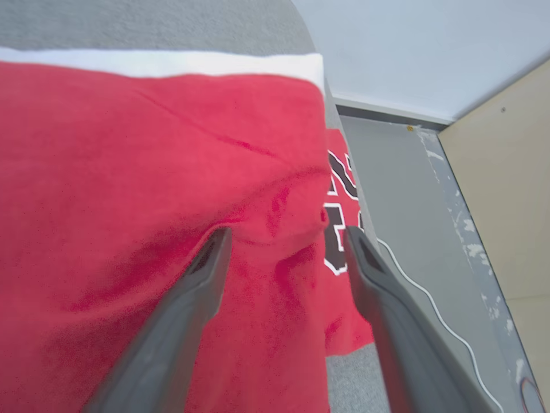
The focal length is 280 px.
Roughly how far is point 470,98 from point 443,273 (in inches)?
19.56

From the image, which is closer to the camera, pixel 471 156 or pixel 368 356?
pixel 368 356

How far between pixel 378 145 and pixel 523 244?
480mm

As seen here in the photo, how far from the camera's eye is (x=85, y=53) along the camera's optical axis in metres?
0.180

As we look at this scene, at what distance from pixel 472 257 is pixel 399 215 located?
0.903 feet

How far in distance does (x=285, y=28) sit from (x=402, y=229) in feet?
1.793

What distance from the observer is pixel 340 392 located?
166mm

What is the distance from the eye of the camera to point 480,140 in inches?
31.64

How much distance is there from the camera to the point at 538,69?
0.667 m

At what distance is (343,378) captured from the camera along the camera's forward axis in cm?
16.9

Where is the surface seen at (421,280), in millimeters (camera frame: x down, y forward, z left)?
(176, 632, -352)

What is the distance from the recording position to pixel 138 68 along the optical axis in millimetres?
192

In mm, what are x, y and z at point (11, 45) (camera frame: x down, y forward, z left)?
(-88, 162, 145)

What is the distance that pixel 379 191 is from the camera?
2.329ft

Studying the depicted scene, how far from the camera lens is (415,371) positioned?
55mm

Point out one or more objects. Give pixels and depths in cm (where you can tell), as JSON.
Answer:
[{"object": "thin white cable", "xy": [444, 324]}, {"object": "garment", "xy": [102, 201]}, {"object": "grey floor", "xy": [411, 189], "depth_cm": 76.2}]

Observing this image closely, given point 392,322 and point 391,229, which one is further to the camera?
point 391,229

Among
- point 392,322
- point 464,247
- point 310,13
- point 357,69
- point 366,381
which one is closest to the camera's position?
point 392,322
